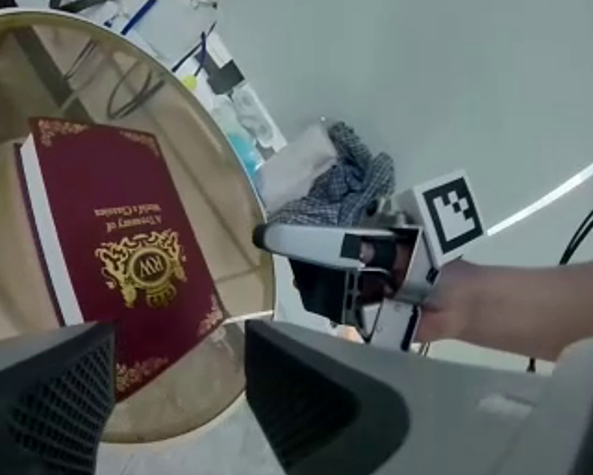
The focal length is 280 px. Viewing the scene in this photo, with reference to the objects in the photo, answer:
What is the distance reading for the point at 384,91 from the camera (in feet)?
2.47

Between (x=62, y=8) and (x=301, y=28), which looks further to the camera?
(x=301, y=28)

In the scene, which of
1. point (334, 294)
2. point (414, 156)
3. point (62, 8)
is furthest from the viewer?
point (414, 156)

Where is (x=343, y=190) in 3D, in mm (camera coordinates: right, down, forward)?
(121, -116, 729)

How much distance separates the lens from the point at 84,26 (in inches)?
10.81

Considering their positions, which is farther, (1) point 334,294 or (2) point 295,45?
(2) point 295,45

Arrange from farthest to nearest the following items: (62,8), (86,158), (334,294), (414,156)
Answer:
(414,156)
(62,8)
(334,294)
(86,158)

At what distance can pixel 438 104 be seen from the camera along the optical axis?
75.9cm

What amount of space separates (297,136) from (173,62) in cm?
42.5

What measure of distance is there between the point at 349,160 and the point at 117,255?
66.2 cm

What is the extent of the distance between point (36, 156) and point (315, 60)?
2.554ft

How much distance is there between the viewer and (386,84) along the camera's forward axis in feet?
2.44

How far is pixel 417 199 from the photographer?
23.2cm

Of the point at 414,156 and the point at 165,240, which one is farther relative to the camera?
the point at 414,156

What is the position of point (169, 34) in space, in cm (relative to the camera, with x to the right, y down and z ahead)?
(-27.7, -49.5, 51.6)

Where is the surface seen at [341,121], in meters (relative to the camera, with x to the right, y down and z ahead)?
(0.145, -0.329, 0.800)

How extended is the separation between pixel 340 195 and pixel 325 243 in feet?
1.70

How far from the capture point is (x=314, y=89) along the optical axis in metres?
0.76

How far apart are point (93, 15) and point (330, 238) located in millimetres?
786

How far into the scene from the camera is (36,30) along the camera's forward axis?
207 mm

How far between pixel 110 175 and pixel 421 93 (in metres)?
0.83

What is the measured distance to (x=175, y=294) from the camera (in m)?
0.23

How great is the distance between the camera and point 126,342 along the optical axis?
17.5cm
